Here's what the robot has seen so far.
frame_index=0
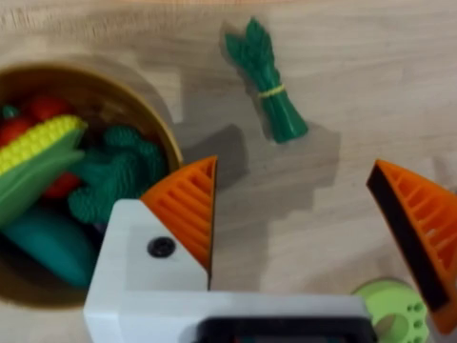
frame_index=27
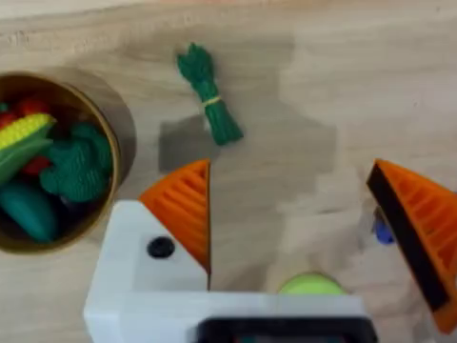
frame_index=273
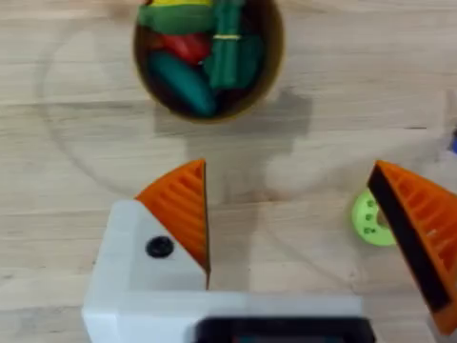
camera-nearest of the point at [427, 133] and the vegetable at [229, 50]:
the vegetable at [229, 50]
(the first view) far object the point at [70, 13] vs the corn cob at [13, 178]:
the point at [70, 13]
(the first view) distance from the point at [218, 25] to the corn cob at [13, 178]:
18.4 centimeters
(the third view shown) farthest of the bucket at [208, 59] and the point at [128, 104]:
the point at [128, 104]
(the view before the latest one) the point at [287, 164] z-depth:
37.4 centimeters
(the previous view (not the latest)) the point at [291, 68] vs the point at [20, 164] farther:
the point at [291, 68]
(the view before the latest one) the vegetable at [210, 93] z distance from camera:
33.2 centimeters
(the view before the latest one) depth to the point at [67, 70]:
33.0 centimeters
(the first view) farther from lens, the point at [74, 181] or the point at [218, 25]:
the point at [218, 25]
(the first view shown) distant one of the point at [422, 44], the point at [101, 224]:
the point at [422, 44]
